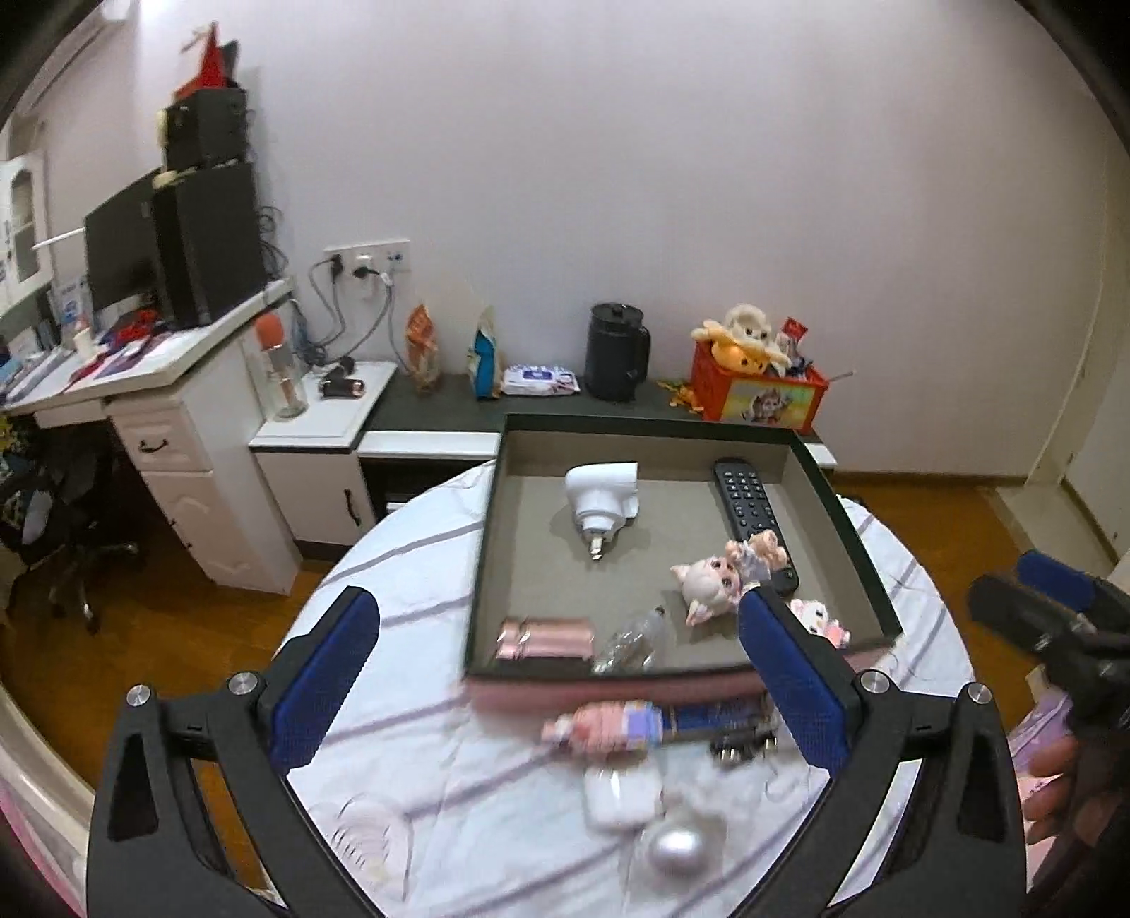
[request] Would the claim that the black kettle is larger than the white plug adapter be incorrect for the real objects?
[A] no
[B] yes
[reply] [A] no
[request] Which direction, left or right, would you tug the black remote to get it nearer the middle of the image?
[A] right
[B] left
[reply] [B] left
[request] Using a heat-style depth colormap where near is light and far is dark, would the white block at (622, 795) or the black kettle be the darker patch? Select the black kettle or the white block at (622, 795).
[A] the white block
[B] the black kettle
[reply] [B] the black kettle
